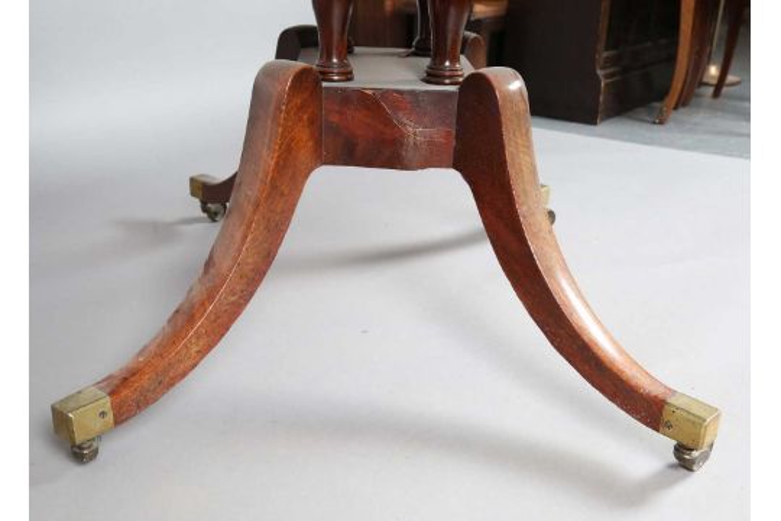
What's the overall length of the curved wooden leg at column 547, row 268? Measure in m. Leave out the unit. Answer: 0.50
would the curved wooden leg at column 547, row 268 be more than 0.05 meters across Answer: Yep
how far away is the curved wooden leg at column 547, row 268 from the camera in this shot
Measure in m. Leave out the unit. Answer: 1.52
